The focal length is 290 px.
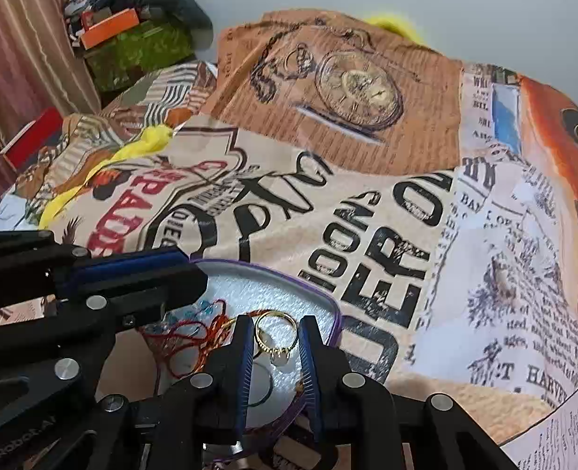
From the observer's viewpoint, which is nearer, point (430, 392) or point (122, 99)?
point (430, 392)

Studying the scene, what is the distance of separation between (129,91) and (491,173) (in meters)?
1.057

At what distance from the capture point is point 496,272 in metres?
0.148

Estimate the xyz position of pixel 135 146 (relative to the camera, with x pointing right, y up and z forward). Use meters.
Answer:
(-0.231, 0.139, 0.386)

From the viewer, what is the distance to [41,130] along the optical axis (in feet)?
2.339

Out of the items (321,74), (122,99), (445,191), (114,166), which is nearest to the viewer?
(445,191)

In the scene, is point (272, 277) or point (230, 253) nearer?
point (272, 277)

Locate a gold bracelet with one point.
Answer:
(276, 336)

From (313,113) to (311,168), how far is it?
8.0cm

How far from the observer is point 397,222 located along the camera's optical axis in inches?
7.06

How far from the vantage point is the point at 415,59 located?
0.409 m

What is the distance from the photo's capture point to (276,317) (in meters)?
0.132

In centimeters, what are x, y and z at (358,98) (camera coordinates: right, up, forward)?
(9.4, 18.1, 34.9)

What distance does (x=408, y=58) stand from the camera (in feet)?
1.325

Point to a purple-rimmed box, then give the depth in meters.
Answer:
(330, 305), 0.125 meters

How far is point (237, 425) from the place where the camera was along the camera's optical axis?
0.063 meters

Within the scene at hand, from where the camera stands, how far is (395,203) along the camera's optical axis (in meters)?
0.185

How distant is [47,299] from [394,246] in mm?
258

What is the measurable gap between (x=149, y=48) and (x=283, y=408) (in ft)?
4.963
